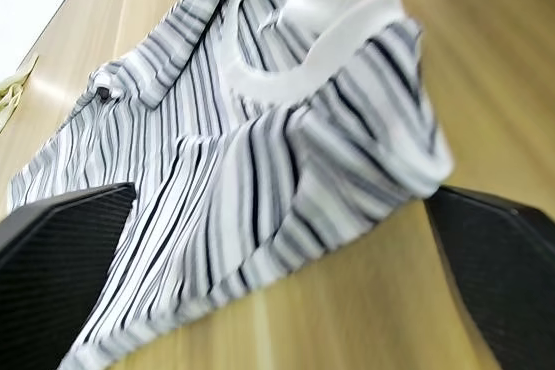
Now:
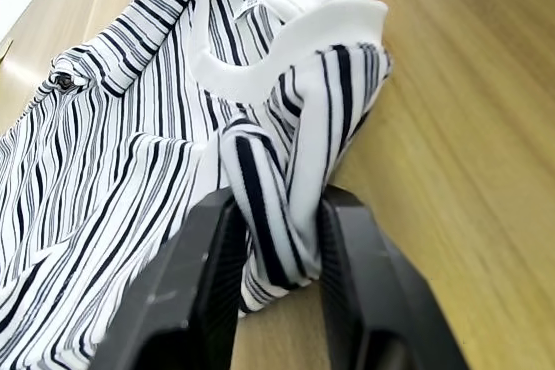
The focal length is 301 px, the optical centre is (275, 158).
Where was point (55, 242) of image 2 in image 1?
hidden
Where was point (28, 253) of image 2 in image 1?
hidden
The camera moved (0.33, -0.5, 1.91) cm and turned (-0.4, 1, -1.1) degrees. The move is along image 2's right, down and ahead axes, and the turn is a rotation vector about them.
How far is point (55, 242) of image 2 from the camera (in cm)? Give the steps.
Match in image 1: hidden, so can't triangulate
Depth ≈ 17.3 cm
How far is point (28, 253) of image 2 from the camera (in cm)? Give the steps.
Match in image 1: hidden, so can't triangulate
Depth ≈ 18.5 cm
